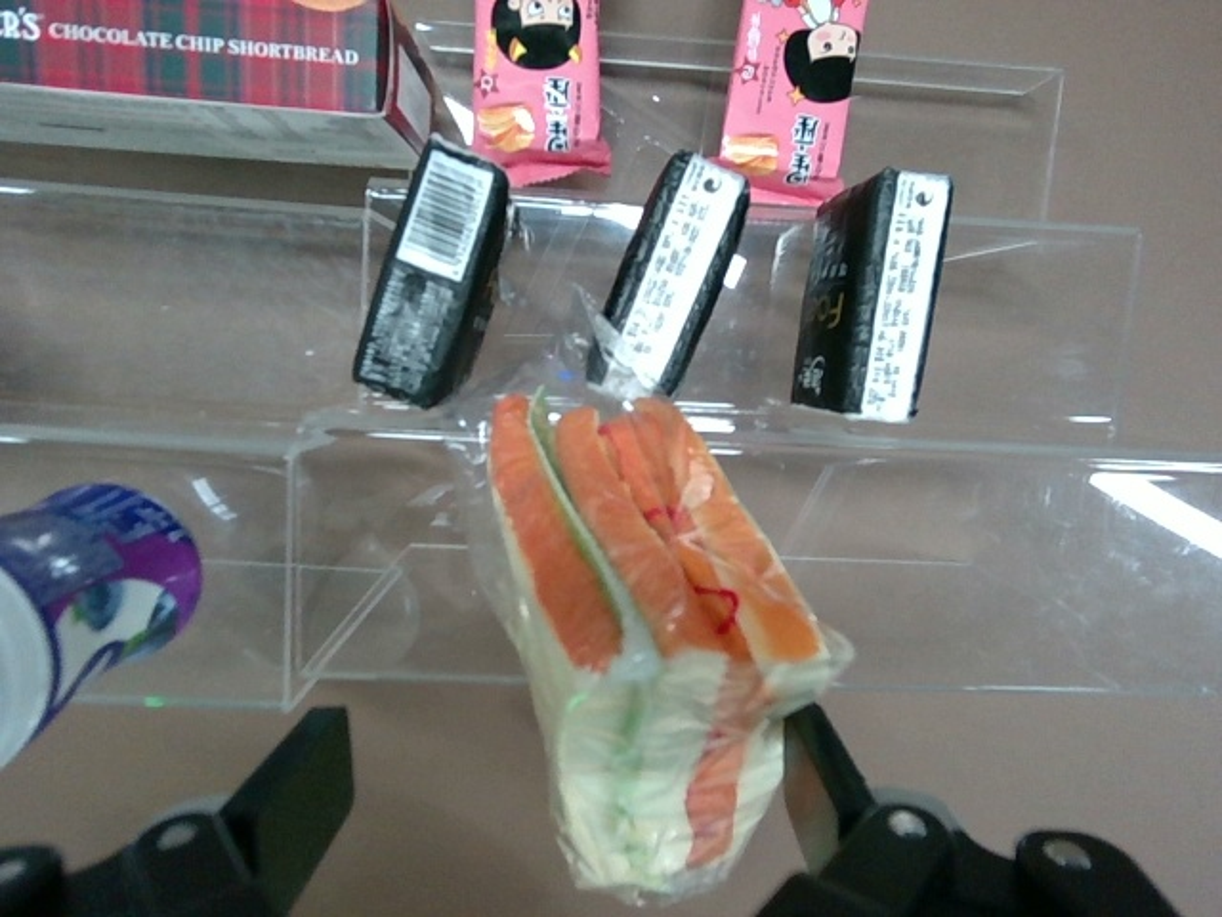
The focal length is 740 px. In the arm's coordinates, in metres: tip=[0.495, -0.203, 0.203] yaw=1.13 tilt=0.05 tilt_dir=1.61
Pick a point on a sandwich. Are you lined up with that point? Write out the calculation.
Sandwich: pixel (650, 640)
Where the gripper would land: (573, 712)
Error right in the image ≈ 0.015 m
Error up in the image ≈ 0.025 m
Image right, in the arm's axes = (cos(yaw), sin(yaw)) = (cos(1.13), sin(1.13)) = (0.427, 0.904)
Image up, in the arm's axes = (-sin(yaw), cos(yaw)) = (-0.904, 0.427)
Move = error right × image right + error up × image up = 0.015 × (0.427, 0.904) + 0.025 × (-0.904, 0.427) = (-0.016, 0.024) m
New position = tip + move = (0.495, -0.203) + (-0.016, 0.024) = (0.479, -0.179) m
Distance to move = √((-0.016)² + 0.024²) = 0.029 m
Lined up (within 0.02 m)? 0.029 ≥ 0.02, so no
